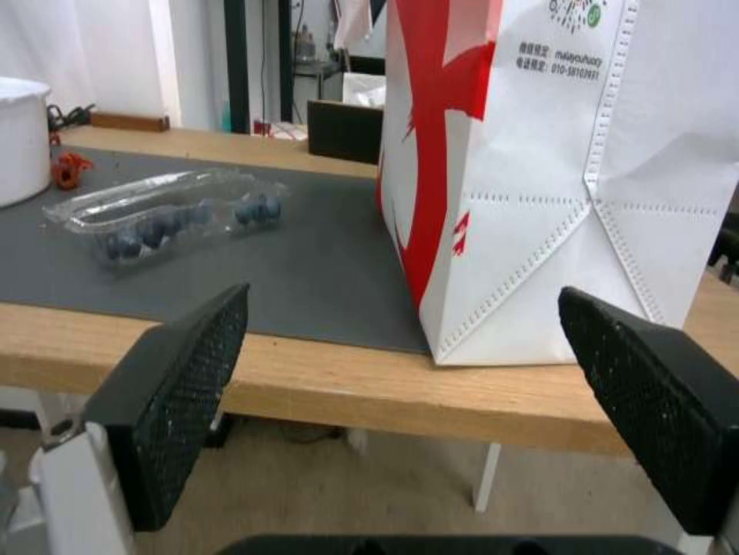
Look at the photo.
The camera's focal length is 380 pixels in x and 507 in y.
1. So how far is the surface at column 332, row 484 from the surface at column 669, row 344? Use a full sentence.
Taking depth into account, the surface at column 332, row 484 and the surface at column 669, row 344 are 115.0 cm apart.
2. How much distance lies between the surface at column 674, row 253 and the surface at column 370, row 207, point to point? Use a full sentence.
A straight line from the surface at column 674, row 253 to the surface at column 370, row 207 would be 35.2 cm long.
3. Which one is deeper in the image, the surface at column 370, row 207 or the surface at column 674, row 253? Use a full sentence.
In terms of distance to the camera, between the surface at column 674, row 253 and the surface at column 370, row 207 the larger belongs to the surface at column 370, row 207.
